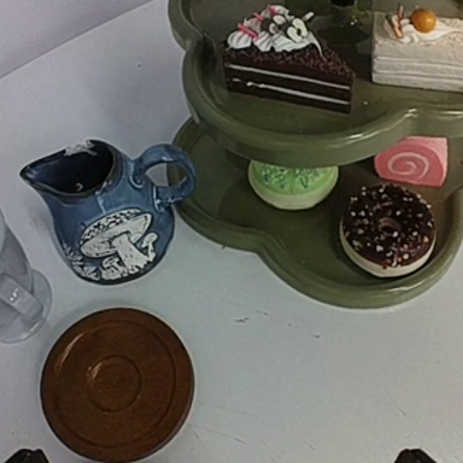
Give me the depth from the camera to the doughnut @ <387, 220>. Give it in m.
Roughly 0.321 meters.
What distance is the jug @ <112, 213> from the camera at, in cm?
Maybe 31.7 centimeters.
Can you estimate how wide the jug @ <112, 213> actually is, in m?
Close to 0.107 meters.
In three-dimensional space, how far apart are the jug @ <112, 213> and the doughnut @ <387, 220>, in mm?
Around 187 millimeters, point to point.
